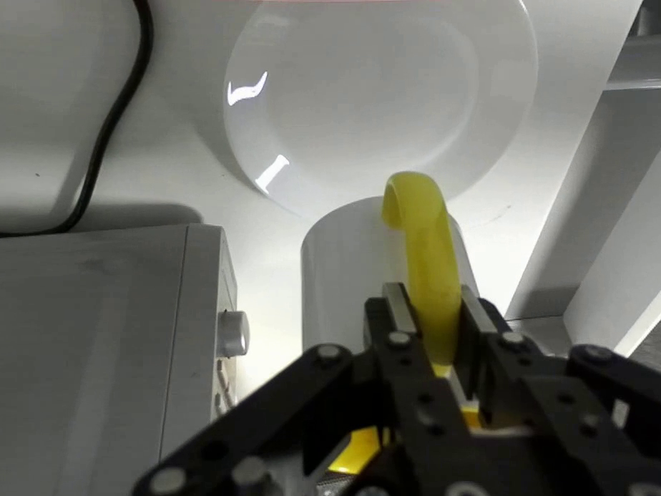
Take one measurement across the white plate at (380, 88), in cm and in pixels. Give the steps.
Real size ≈ 18.2 cm
Edges: (224, 109), (526, 109)
Apparent size = 526 - 224 = 302 px
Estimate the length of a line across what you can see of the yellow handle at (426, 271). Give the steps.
Real size ≈ 1.5 cm
Edges: (407, 278), (456, 262)
Apparent size = √((456 - 407)² + (278 - 262)²) = 52 px
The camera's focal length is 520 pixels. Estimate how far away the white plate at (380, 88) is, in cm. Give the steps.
Depth = focal length × real size / apparent size = 520 × 18.2 / 302 = 31.3 cm
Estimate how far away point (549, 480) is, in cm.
8.9
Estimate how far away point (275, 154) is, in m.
0.332
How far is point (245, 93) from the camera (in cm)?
29.3
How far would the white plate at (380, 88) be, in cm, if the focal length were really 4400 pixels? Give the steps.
Depth = focal length × real size / apparent size = 4400 × 18.2 / 302 = 265.2 cm
